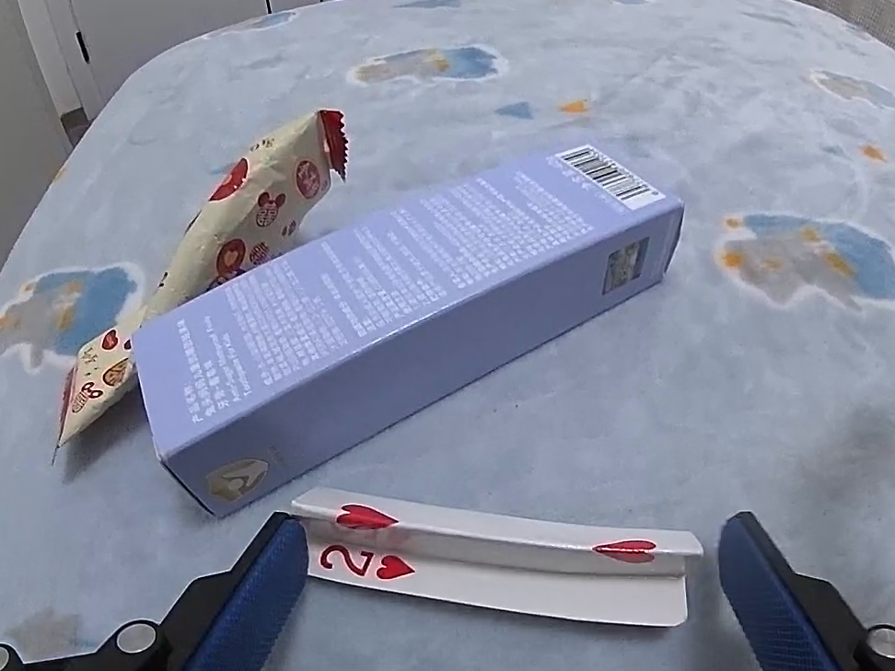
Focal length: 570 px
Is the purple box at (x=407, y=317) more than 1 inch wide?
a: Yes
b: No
a: Yes
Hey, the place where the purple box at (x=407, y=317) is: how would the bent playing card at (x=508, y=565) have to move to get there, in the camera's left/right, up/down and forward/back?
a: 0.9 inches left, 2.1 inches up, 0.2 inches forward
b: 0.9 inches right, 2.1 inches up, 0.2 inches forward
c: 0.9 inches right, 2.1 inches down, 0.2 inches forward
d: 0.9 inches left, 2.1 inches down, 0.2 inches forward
a: 0.9 inches left, 2.1 inches up, 0.2 inches forward
